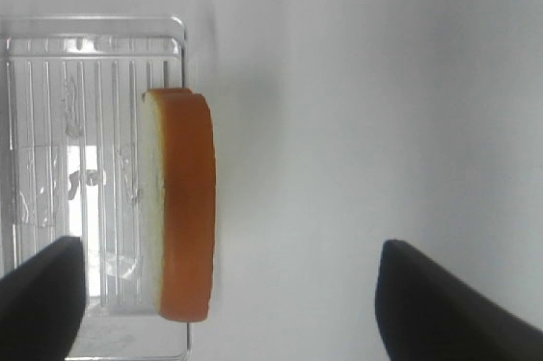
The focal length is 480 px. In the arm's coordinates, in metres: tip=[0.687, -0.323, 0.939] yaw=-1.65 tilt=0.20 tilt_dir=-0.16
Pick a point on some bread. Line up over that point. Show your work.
Bread: at (177, 153)
Spot straight below the gripper: (223, 146)
Offset right in the image ≈ -0.019 m
Offset up in the image ≈ 0.021 m
Image right, in the arm's axes = (cos(yaw), sin(yaw)) = (cos(-1.65), sin(-1.65)) = (-0.079, -0.997)
Image up, in the arm's axes = (-sin(yaw), cos(yaw)) = (0.997, -0.079)
Move = offset right × image right + offset up × image up = -0.019 × (-0.079, -0.997) + 0.021 × (0.997, -0.079) = (0.022, 0.017) m
Target = tip + move = (0.687, -0.323) + (0.022, 0.017) = (0.709, -0.306) m
Distance to move = √(0.022² + 0.017²) = 0.028 m
Lined up before the move (within 0.02 m)? 0.028 ≥ 0.02, so no
